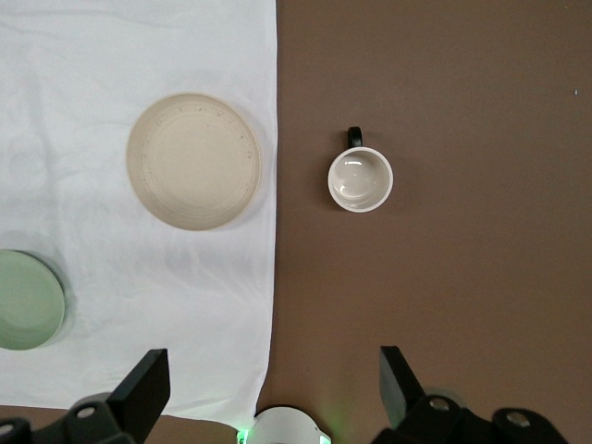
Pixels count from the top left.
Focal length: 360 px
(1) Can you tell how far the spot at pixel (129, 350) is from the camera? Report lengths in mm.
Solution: approximately 685 millimeters
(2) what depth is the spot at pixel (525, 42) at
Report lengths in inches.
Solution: approximately 22 inches
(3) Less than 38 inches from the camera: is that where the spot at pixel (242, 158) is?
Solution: yes
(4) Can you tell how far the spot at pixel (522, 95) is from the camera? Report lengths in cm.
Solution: approximately 57 centimeters
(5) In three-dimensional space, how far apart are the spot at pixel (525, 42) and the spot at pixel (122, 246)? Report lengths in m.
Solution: approximately 0.75 meters
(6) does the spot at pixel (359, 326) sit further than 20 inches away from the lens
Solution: yes
